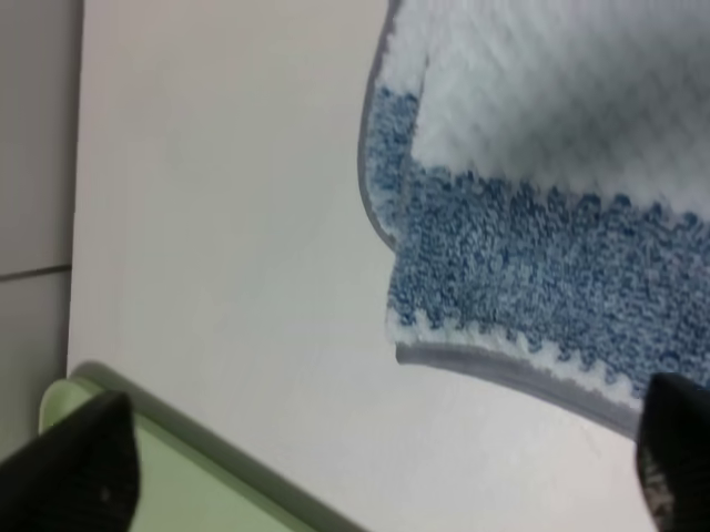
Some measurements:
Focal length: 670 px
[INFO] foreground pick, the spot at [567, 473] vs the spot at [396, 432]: spot at [567, 473]
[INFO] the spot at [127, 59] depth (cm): 35.1
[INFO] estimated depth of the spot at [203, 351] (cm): 35.1
